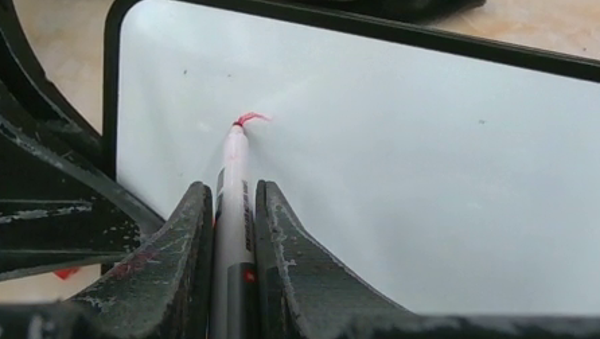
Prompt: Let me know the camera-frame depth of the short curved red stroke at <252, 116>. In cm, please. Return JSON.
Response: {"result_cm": 19}

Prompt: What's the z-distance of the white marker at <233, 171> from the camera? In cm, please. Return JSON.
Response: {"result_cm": 16}

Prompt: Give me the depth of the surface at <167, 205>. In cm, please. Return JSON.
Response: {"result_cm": 22}

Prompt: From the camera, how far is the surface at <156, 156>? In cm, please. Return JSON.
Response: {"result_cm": 21}

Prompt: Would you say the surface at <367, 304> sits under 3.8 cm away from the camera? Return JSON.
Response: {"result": false}

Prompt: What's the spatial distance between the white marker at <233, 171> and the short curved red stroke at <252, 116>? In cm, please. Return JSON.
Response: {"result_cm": 4}

